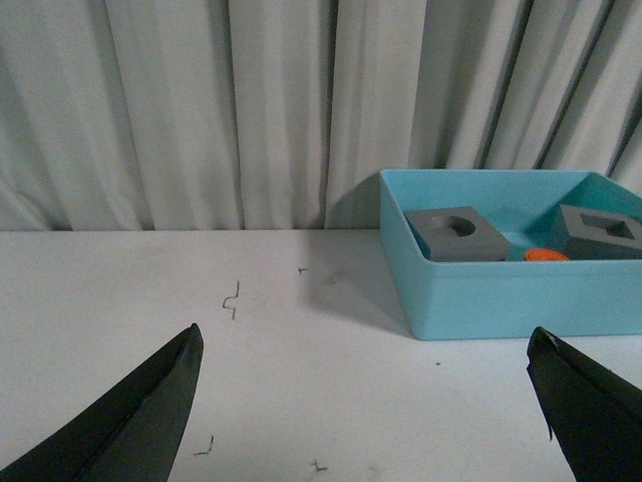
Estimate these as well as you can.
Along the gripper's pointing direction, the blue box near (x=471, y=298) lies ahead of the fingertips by 0.229 metres.
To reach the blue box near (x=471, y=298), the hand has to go right.
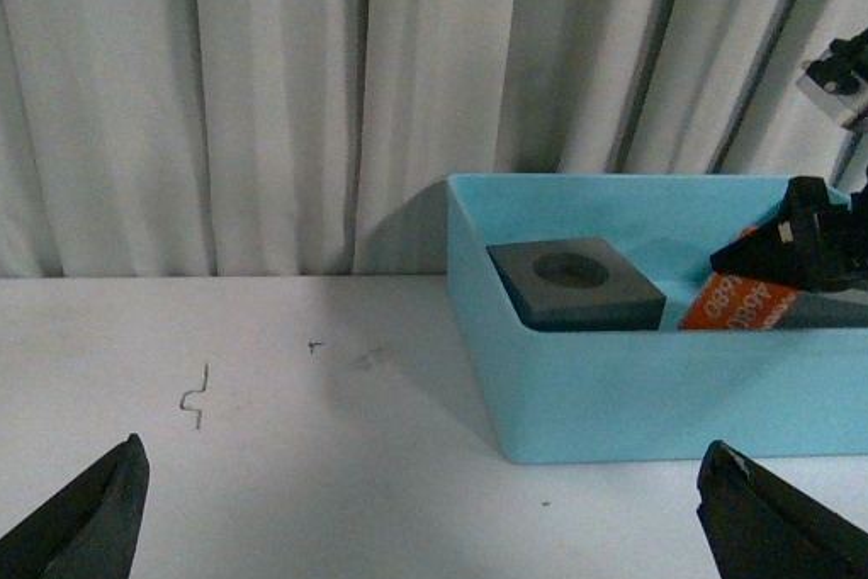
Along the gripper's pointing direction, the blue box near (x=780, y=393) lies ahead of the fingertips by 0.231 metres.
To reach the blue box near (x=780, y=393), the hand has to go right.
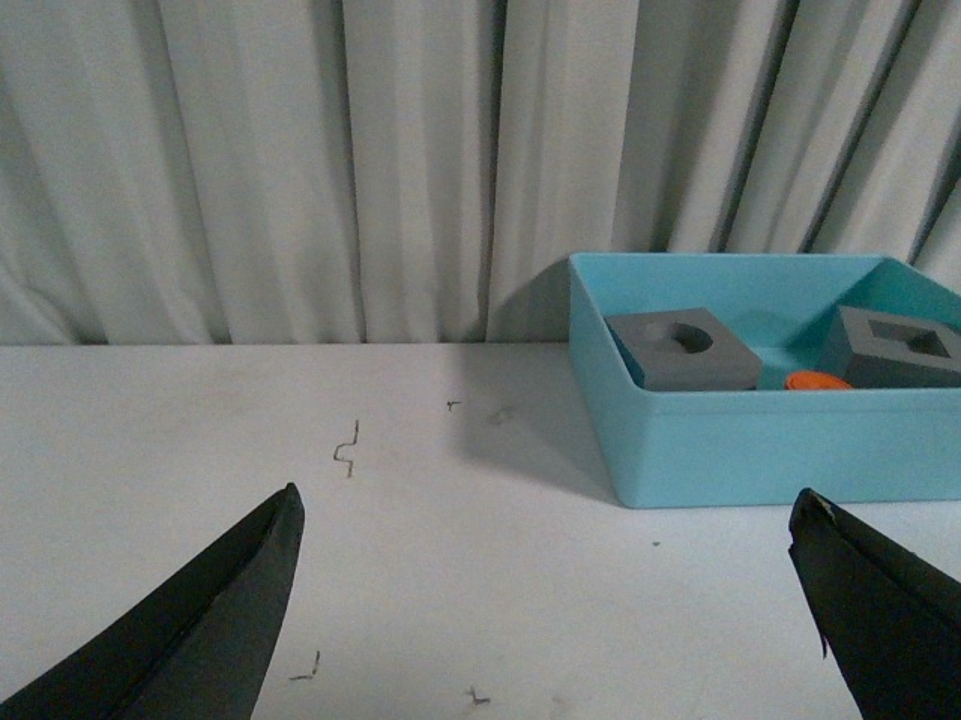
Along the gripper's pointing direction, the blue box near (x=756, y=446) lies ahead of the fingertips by 0.230 metres.
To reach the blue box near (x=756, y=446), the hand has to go right.
